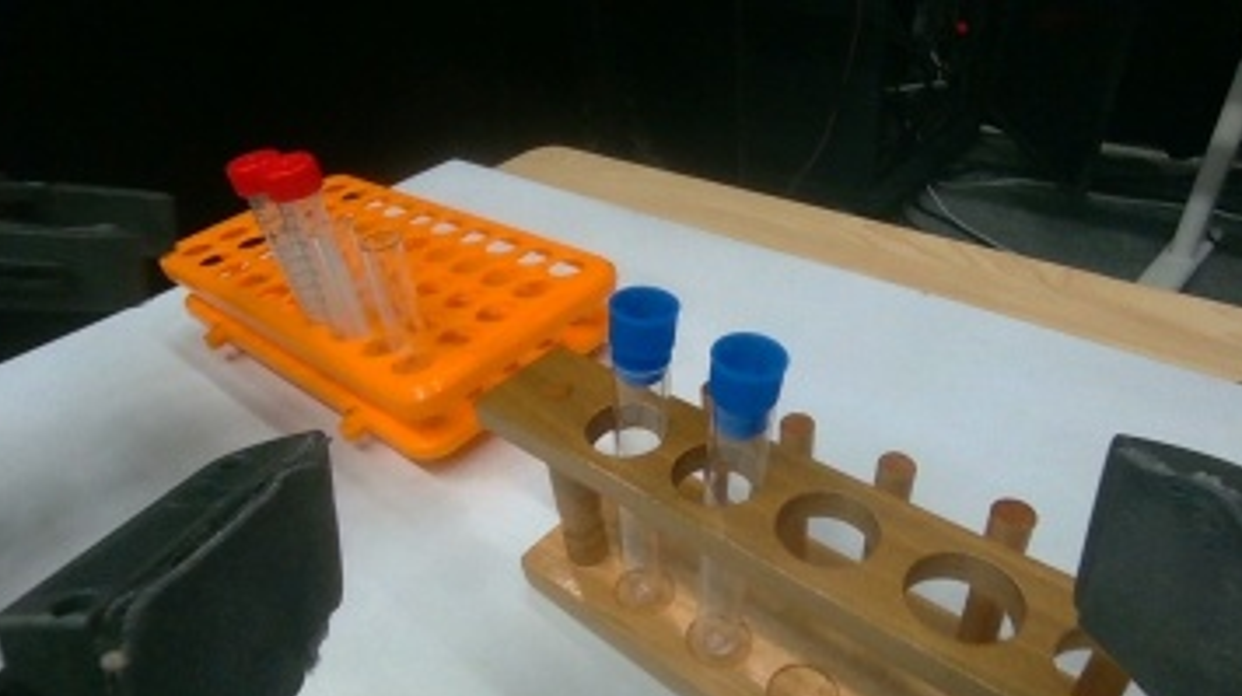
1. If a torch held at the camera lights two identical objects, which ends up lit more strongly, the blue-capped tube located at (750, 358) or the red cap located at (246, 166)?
The blue-capped tube.
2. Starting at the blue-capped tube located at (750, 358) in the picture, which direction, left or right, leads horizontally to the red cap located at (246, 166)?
Left.
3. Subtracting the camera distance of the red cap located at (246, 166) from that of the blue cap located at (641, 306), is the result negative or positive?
Negative.
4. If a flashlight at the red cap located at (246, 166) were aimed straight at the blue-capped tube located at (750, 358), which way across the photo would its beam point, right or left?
Right.
